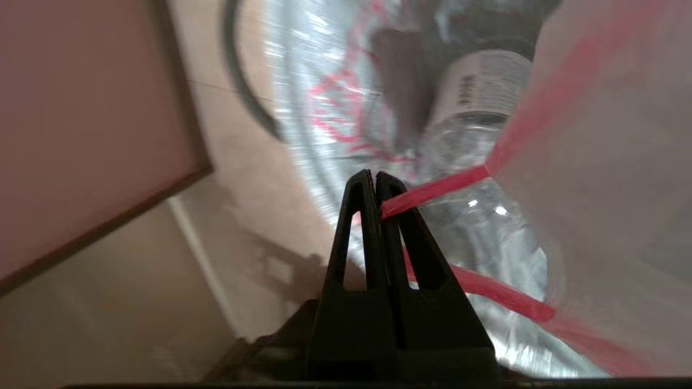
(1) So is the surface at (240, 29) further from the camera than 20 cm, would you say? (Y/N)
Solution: Y.
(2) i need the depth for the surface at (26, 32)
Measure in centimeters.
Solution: 41.3
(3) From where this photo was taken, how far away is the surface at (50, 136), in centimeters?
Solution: 46.4
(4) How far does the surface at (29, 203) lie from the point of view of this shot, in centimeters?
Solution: 47.0
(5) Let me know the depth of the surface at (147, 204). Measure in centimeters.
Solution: 62.2
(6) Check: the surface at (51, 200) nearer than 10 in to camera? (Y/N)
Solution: N.
